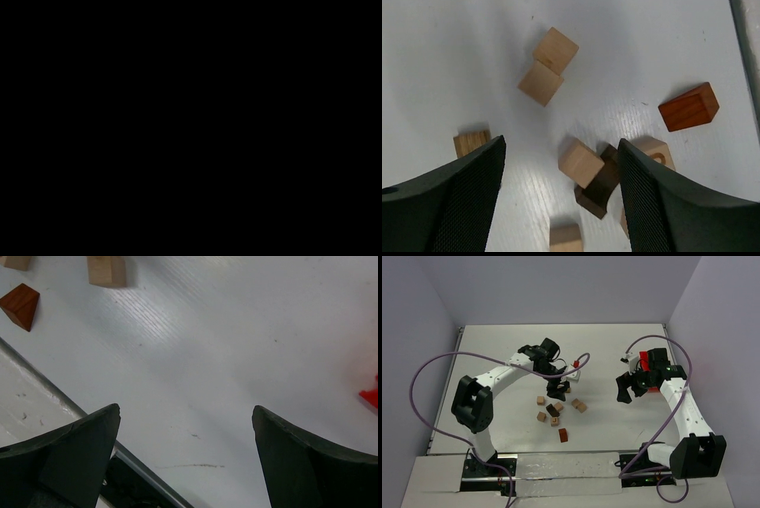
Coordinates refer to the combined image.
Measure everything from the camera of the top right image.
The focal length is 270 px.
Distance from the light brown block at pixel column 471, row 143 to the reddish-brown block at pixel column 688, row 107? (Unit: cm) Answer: 20.3 cm
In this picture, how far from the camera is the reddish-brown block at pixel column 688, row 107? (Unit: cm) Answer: 25.1 cm
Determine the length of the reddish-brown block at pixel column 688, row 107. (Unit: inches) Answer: 2.2 in
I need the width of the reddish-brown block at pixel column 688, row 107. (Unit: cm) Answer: 3.3 cm
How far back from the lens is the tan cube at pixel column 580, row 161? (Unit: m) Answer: 0.237 m
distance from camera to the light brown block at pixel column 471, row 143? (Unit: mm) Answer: 245 mm
